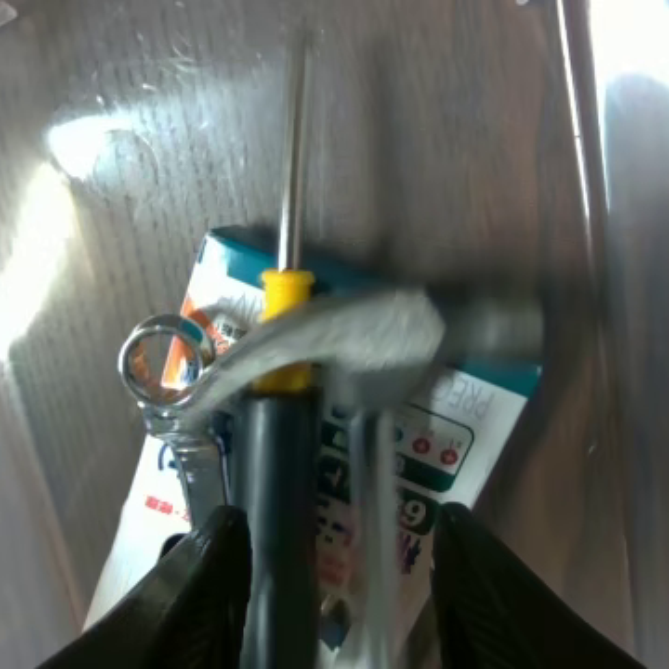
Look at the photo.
**Is the gripper lined up with the package to within 1 centimeter?
(A) No
(B) Yes**
(A) No

**Teleop check — nudging the hand 4.8 centimeters forward, would it still be short of the package?
(A) No
(B) Yes**
(A) No

